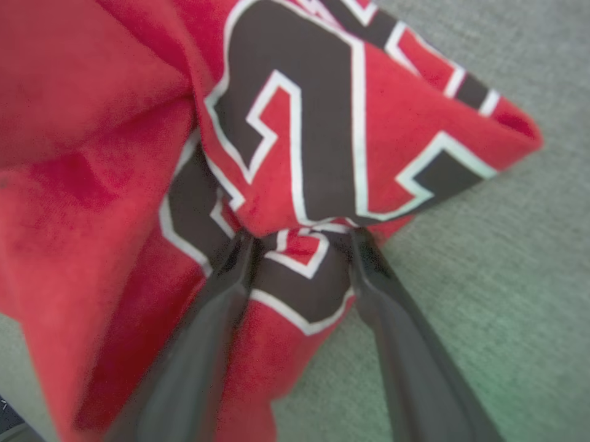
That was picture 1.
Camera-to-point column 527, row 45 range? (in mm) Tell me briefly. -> Roughly 62 millimeters.
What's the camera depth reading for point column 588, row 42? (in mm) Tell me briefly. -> It's 58 millimeters away.
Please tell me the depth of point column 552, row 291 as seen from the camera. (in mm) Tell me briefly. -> It's 68 millimeters away.
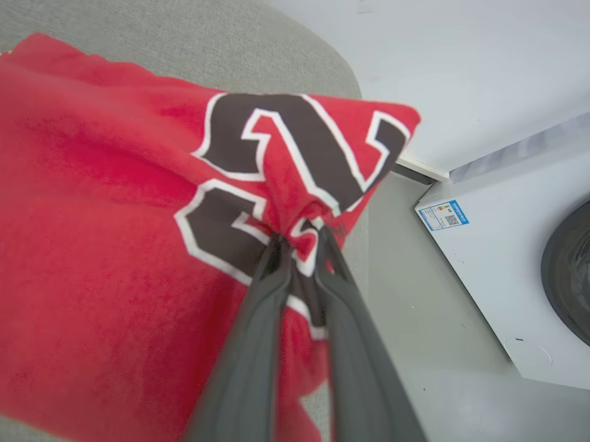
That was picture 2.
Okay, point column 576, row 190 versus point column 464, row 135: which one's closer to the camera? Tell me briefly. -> Should be point column 576, row 190.
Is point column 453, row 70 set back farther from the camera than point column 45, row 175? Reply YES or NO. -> YES.
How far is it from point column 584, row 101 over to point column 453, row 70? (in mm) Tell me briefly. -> I get 259 millimeters.
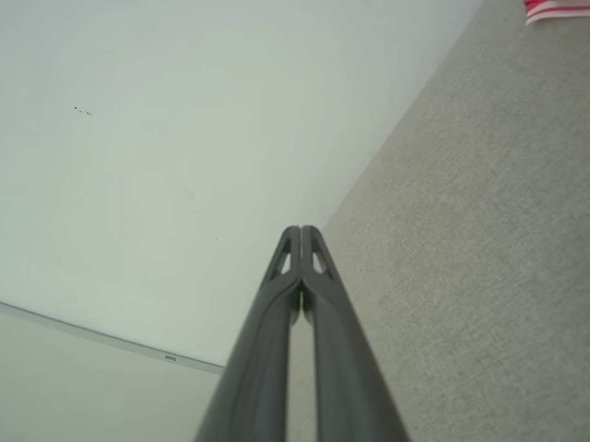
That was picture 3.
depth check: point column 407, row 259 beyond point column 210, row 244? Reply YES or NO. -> NO.
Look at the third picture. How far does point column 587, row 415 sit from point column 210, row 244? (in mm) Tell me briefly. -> roughly 758 millimeters
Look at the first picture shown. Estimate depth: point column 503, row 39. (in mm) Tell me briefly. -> That's 64 millimeters.
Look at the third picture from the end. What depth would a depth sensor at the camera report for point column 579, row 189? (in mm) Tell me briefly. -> Approximately 63 millimeters.
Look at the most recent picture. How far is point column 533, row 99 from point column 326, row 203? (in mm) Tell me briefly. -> Roughly 505 millimeters.
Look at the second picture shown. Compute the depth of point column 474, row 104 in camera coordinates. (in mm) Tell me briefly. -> Somewhere near 554 millimeters.
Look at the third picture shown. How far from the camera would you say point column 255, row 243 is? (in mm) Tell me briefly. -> Estimated at 779 millimeters.
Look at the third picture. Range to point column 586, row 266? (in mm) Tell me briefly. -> That's 137 millimeters.
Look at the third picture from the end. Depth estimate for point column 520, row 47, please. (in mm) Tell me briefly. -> 63 millimeters.
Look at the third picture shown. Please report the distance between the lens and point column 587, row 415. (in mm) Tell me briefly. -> 119 millimeters or so.
